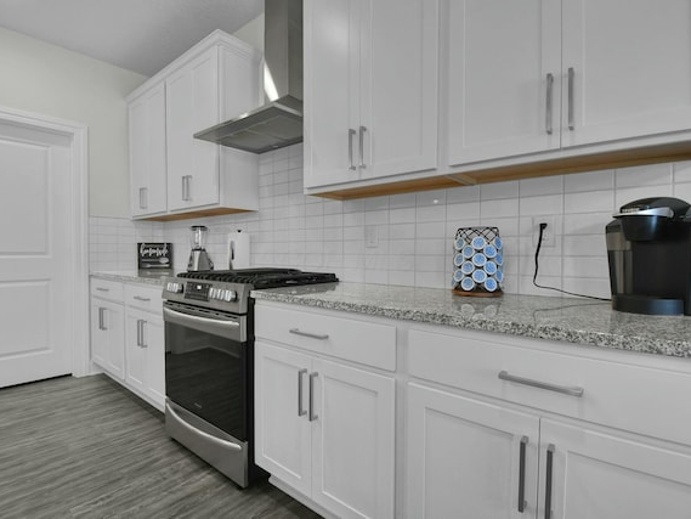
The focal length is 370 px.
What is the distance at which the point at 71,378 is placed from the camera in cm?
305

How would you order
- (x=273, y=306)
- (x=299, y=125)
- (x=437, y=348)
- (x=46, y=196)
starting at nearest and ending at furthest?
(x=437, y=348)
(x=273, y=306)
(x=299, y=125)
(x=46, y=196)

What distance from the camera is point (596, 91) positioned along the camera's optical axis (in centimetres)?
110

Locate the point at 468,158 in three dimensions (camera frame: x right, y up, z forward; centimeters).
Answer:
(44, 36, 133)

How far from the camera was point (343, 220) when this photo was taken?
2114 millimetres

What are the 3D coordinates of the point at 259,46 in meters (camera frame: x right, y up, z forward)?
(-0.62, 1.53, 2.64)

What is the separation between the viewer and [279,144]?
2398 millimetres

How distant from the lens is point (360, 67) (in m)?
1.59

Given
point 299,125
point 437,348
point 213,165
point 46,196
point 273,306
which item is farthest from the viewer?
point 46,196

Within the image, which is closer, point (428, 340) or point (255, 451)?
point (428, 340)

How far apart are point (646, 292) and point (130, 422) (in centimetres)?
268

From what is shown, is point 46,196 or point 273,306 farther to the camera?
point 46,196

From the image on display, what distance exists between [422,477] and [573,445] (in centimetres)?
45

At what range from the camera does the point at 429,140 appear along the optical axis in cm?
142

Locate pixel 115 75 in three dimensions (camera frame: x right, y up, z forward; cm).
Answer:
(-207, 165, 327)

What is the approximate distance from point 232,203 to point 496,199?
5.48 feet

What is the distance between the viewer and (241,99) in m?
2.45

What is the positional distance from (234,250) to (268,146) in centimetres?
75

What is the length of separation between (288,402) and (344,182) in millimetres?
972

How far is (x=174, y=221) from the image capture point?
3434mm

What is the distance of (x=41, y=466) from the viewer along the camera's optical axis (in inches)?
71.1

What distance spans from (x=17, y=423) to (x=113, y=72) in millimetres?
2875
